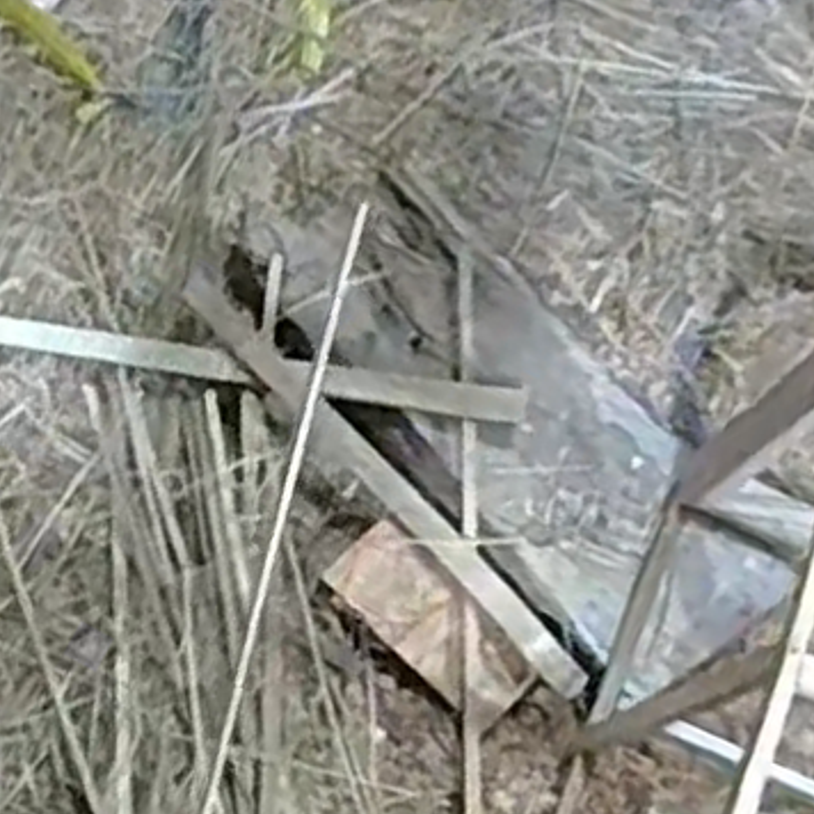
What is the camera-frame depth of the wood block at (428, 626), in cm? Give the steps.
Opposite edges: (346, 548), (509, 711)
Actual size parallel to the image plane ≈ 12.5 cm
Size in the image = sqrt((509 - 346)^2 + (711 - 548)^2) = 231 px
Focal length ≈ 1420 px
Depth = focal length * actual size / size in the image = 1420 * 12.5 / 231 = 76.8 cm
